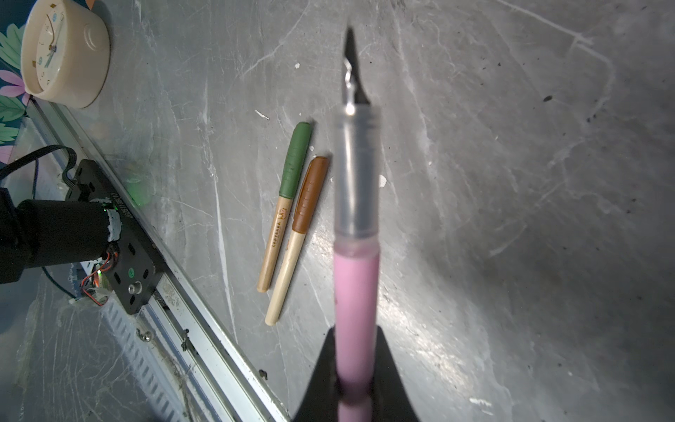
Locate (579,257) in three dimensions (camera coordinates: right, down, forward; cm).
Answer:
(12.7, 2.8, 13.3)

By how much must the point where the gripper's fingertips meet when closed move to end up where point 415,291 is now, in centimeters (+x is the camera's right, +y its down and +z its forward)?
(4.4, 0.6, 6.9)

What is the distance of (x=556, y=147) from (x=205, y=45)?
318mm

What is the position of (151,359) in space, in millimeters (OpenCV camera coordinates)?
(-214, 155, 251)

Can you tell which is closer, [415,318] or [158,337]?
[415,318]

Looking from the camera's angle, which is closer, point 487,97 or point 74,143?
point 487,97

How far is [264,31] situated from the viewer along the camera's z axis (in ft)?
0.716

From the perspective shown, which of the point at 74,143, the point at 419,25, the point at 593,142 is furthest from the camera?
the point at 74,143

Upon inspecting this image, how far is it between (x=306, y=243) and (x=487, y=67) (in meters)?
0.174

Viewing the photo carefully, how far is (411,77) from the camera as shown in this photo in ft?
0.555

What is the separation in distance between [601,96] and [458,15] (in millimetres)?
97

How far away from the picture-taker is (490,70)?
15.2cm

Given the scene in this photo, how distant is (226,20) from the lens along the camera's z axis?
0.236 meters

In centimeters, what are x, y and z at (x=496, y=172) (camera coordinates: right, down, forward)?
(9.0, -1.8, 14.9)

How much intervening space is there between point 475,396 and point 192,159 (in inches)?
12.14

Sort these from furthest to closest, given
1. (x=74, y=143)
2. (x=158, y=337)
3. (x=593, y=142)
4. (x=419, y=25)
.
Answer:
(x=74, y=143)
(x=158, y=337)
(x=419, y=25)
(x=593, y=142)

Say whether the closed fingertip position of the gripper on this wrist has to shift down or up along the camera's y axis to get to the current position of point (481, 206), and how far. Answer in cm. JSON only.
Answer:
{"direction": "up", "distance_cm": 4.9}

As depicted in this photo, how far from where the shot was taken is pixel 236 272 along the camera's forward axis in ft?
0.728

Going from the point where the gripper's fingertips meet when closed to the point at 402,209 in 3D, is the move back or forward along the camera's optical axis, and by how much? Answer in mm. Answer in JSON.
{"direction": "forward", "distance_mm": 74}

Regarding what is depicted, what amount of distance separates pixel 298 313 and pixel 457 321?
12.2 cm

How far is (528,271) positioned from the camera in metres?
0.141

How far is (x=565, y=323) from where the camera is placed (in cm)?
13.4

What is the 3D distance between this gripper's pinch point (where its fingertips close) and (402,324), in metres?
0.085

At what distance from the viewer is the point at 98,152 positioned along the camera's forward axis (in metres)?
0.311

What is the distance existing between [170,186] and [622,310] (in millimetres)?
376

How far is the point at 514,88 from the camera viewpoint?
146 millimetres

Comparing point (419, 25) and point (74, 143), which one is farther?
point (74, 143)
